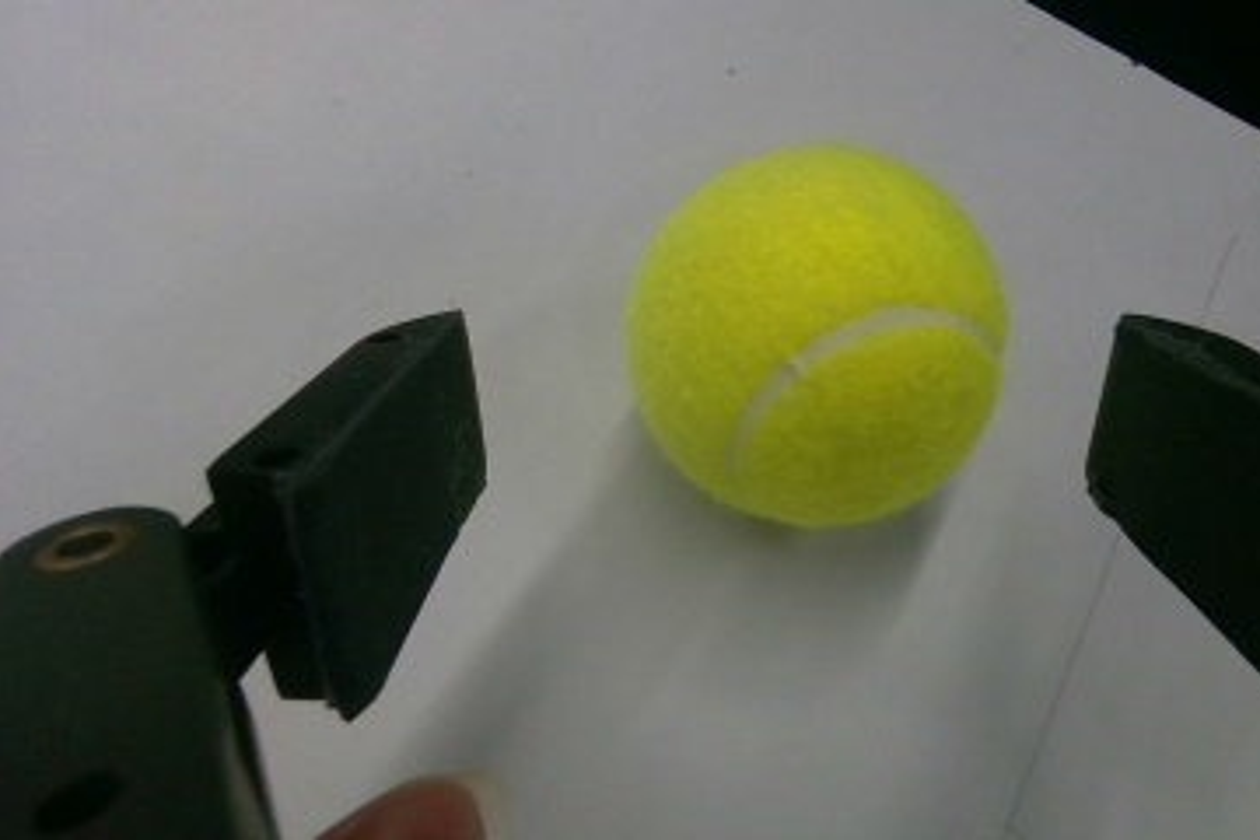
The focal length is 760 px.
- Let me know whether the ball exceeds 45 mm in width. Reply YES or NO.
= YES
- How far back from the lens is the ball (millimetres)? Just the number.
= 107
